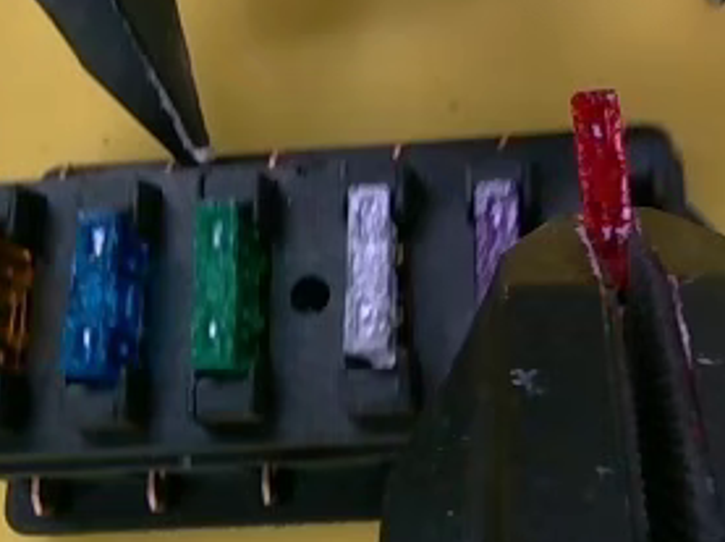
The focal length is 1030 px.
### How long is the blue fuse at 111,257 physically?
Approx. 0.020 meters

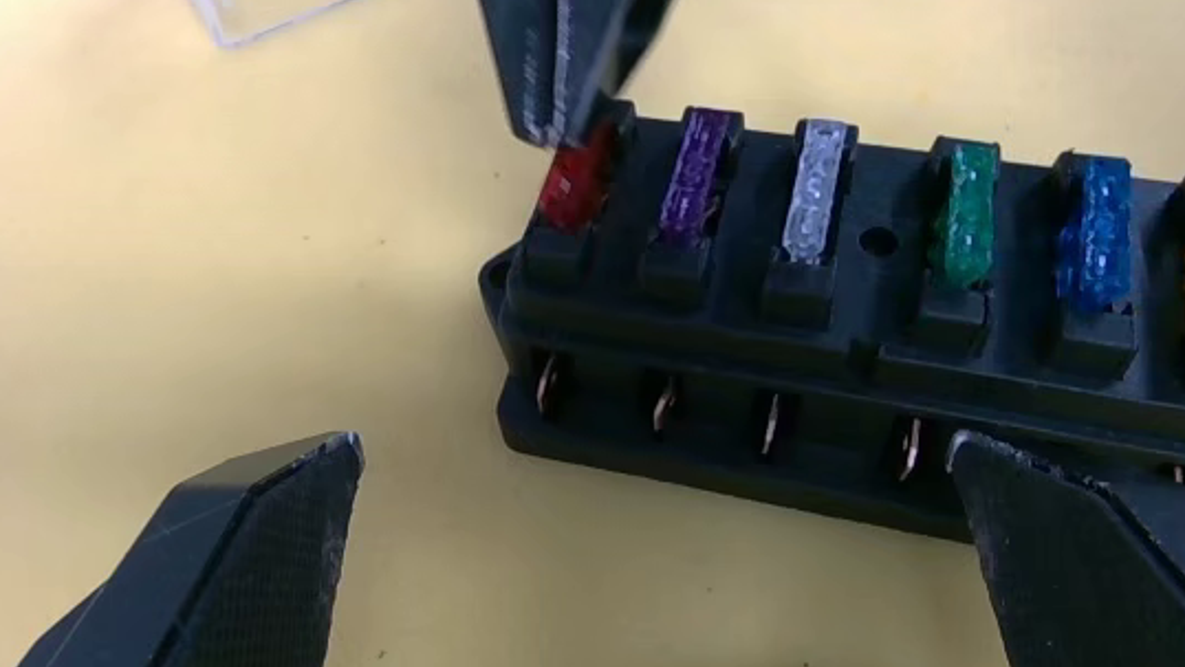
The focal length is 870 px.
### How long is the red fuse at 571,194 physically?
Approx. 0.014 meters

